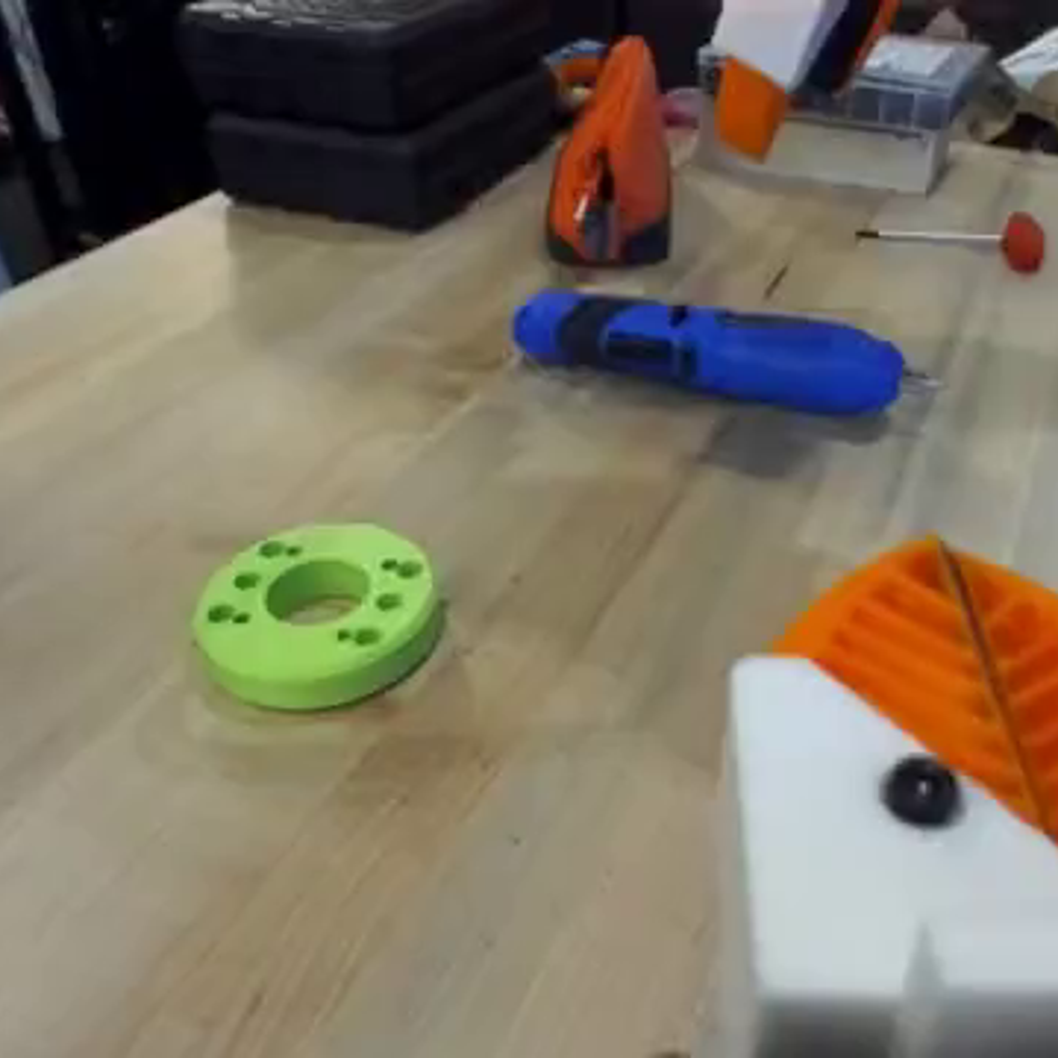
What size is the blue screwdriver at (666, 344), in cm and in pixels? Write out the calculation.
True span ≈ 22.4 cm
Edge pixels: (515, 323), (925, 381)
Span in the image = sqrt((925 - 515)^2 + (381 - 323)^2) = 414 px
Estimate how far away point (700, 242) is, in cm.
72.9
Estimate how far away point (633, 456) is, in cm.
51.8
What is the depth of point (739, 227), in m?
0.755
